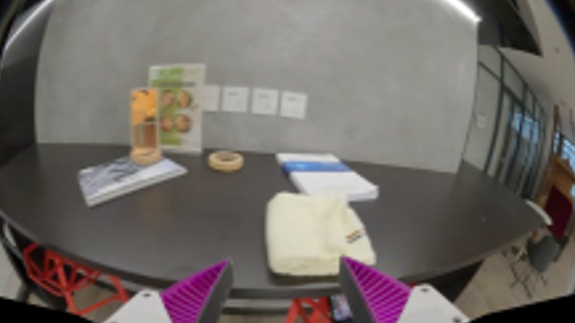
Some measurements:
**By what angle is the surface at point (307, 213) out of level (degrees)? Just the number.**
15

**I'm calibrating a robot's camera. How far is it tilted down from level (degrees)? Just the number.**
20

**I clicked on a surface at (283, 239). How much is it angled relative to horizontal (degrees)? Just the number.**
13

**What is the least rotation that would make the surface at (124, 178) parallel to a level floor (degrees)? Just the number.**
1

